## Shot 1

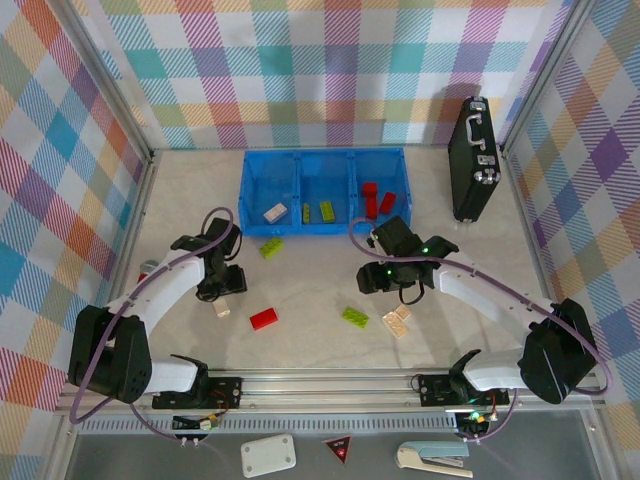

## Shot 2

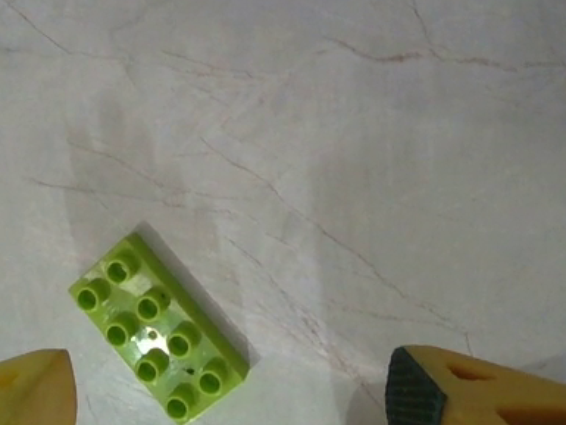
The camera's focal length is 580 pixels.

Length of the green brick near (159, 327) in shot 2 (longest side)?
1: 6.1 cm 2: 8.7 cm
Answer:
1
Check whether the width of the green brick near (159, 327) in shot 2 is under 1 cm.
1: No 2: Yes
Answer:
1
